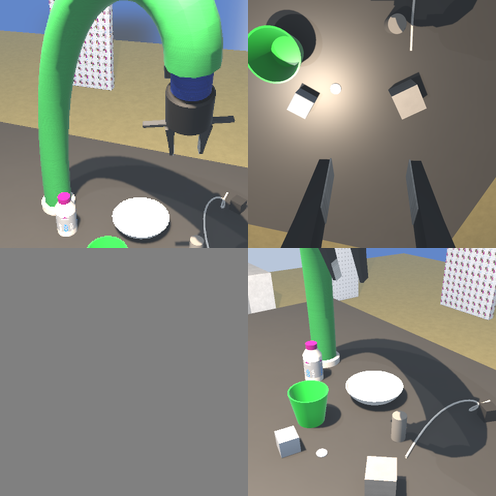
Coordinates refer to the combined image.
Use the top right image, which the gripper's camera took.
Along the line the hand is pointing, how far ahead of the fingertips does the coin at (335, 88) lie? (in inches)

Approximately 11.9 in.

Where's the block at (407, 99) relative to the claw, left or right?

The answer is right.

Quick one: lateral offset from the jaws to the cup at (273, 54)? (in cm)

Probably 18.2 cm left.

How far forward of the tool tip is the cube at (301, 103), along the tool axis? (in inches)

Estimated 10.2 in.

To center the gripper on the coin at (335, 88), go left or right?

From what I can see, left.

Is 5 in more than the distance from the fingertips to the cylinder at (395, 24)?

No

